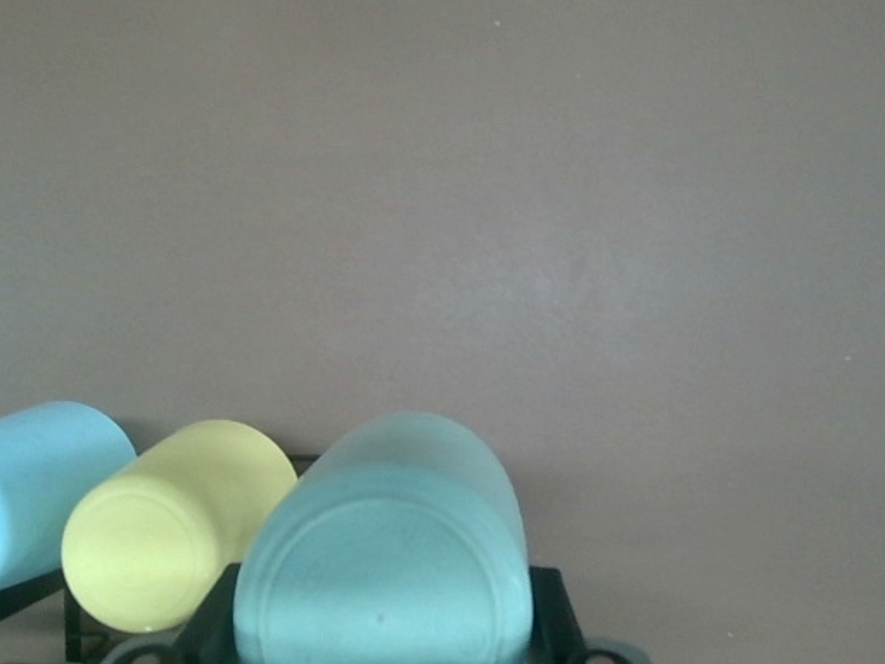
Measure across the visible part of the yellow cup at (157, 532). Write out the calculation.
Real size ≈ 10.0 cm
Edge pixels: (87, 611), (252, 428)
Size in the image = √((252 − 87)² + (611 − 428)²) = 246 px
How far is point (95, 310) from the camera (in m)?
0.40
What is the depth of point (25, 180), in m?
0.41
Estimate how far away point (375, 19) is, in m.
0.40
